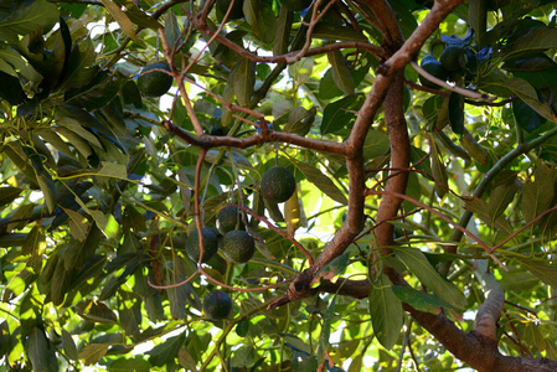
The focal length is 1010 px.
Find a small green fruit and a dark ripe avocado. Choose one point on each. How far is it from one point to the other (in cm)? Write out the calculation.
Small green fruit: at (155, 79), depth ≈ 235.0 cm
Dark ripe avocado: at (206, 244), depth ≈ 227.0 cm
Offset across the image ≈ 40.0 cm
Depth offset = 235.0 - 227.0 = 8.0 cm
Straight-line distance = √(offset across the image² + depth offset²) = √(40.0² + 8.0²) = 40.8 cm
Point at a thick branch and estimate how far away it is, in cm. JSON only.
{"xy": [489, 304], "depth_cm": 261.0}
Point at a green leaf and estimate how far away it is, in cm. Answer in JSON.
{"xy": [385, 311], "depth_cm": 221.2}
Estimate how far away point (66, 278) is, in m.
2.715
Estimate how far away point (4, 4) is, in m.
2.109
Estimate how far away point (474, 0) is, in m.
2.131
